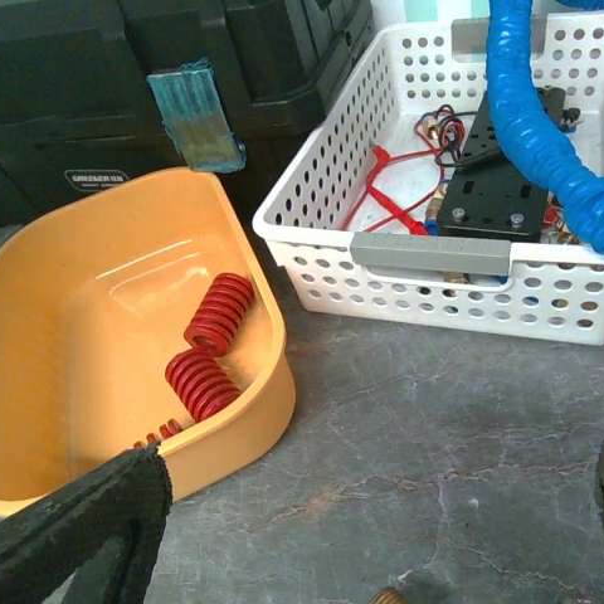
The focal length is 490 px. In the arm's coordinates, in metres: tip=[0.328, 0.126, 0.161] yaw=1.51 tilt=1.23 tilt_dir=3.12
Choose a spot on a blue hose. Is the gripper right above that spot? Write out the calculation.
Blue hose: at (569, 164)
Going straight down, the gripper lands: below the picture
Gap right in the picture: about 0.087 m
Gap up in the picture: about 0.156 m
Picture right, in the arm's axes = (cos(yaw), sin(yaw)) = (cos(1.51), sin(1.51)) = (0.061, 0.998)
Picture up, in the arm's axes = (-sin(yaw), cos(yaw)) = (-0.998, 0.061)
Move = gap right * picture right + gap up * picture up = 0.087 * (0.061, 0.998) + 0.156 * (-0.998, 0.061) = (-0.150, 0.096) m
Target = tip + move = (0.328, 0.126) + (-0.150, 0.096) = (0.178, 0.222) m
Distance to move = sqrt((-0.150)^2 + 0.096^2) = 0.178 m
Lined up (within 0.02 m)? 0.178 >= 0.02, so no
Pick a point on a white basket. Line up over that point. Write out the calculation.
White basket: at (468, 271)
Going straight down, the gripper lands: below the picture
Gap right in the picture: about 0.037 m
Gap up in the picture: about 0.131 m
Picture right, in the arm's axes = (cos(yaw), sin(yaw)) = (cos(1.51), sin(1.51)) = (0.061, 0.998)
Picture up, in the arm's axes = (-sin(yaw), cos(yaw)) = (-0.998, 0.061)
Move = gap right * picture right + gap up * picture up = 0.037 * (0.061, 0.998) + 0.131 * (-0.998, 0.061) = (-0.128, 0.045) m
Target = tip + move = (0.328, 0.126) + (-0.128, 0.045) = (0.200, 0.171) m
Distance to move = sqrt((-0.128)^2 + 0.045^2) = 0.136 m
Lined up to begin with (within 0.02 m)? 0.136 >= 0.02, so no
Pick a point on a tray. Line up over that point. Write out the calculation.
Tray: at (78, 327)
Going straight down, the gripper lands: below the picture
Gap right in the picture: about -0.239 m
Gap up in the picture: about 0.189 m
Picture right, in the arm's axes = (cos(yaw), sin(yaw)) = (cos(1.51), sin(1.51)) = (0.061, 0.998)
Picture up, in the arm's axes = (-sin(yaw), cos(yaw)) = (-0.998, 0.061)
Move = gap right * picture right + gap up * picture up = -0.239 * (0.061, 0.998) + 0.189 * (-0.998, 0.061) = (-0.203, -0.227) m
Target = tip + move = (0.328, 0.126) + (-0.203, -0.227) = (0.125, -0.101) m
Distance to move = sqrt((-0.203)^2 + (-0.227)^2) = 0.305 m
Lined up to begin with (within 0.02 m)? 0.305 >= 0.02, so no
